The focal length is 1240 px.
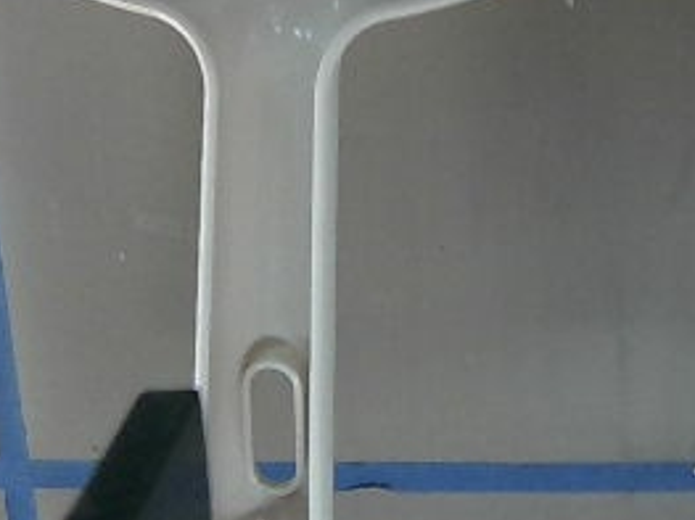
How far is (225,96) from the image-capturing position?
0.28 metres

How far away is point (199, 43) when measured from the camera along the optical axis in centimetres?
28.4

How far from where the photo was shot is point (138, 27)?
0.35 meters

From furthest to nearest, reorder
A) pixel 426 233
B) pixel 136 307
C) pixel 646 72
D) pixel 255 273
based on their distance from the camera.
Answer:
pixel 136 307, pixel 426 233, pixel 646 72, pixel 255 273

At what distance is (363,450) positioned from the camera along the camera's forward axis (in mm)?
381

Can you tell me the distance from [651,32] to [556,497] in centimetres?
14.3

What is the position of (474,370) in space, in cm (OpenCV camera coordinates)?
(3.7, 3.2, 36.7)

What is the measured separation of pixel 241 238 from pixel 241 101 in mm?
31

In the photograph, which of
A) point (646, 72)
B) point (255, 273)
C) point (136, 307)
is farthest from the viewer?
point (136, 307)

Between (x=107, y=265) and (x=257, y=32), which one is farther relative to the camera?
(x=107, y=265)

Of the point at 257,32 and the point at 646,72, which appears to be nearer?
the point at 257,32

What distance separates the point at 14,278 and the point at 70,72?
0.217ft

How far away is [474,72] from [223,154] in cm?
8.9

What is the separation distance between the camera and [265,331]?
0.28 meters

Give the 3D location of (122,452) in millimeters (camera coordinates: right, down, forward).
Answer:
(-23, 20, 133)

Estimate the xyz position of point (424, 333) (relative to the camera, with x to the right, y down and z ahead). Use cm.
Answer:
(2.3, 2.1, 36.6)

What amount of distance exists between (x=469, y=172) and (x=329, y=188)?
75mm

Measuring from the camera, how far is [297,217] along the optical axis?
28.3 centimetres

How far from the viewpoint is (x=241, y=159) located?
0.28 metres

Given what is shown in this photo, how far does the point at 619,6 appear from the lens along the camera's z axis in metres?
0.33

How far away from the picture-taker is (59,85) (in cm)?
36.0
